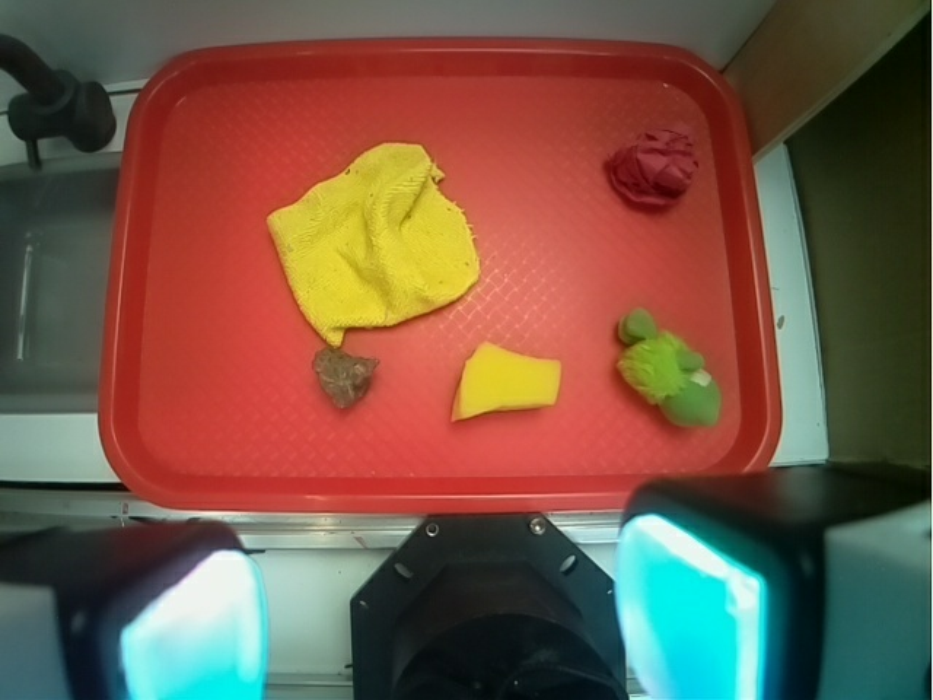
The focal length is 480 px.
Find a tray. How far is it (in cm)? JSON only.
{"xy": [219, 419], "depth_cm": 29.4}
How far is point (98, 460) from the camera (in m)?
0.291
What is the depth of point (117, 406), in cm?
28.0
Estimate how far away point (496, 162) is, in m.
0.310
